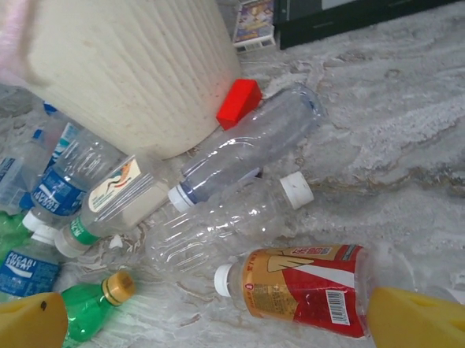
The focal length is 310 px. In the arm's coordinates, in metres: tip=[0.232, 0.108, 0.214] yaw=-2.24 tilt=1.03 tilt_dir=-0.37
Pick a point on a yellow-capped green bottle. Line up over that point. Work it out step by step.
Yellow-capped green bottle: pixel (91, 308)
Spot straight below the gripper: (324, 340)
Offset right in the image ~ -0.214 m
Offset up in the image ~ 0.035 m
Image right, in the arm's axes = (cos(yaw), sin(yaw)) = (cos(-2.24), sin(-2.24)) = (-0.620, -0.784)
Image up, in the arm's axes = (-sin(yaw), cos(yaw)) = (0.784, -0.620)
Move = offset right * image right + offset up * image up = -0.214 * (-0.620, -0.784) + 0.035 * (0.784, -0.620) = (0.160, 0.146) m
New position = tip + move = (0.232, 0.108) + (0.160, 0.146) = (0.392, 0.254) m
Distance to move = sqrt(0.160**2 + 0.146**2) = 0.217 m
Lined up to begin with (within 0.02 m)? 0.217 >= 0.02, so no
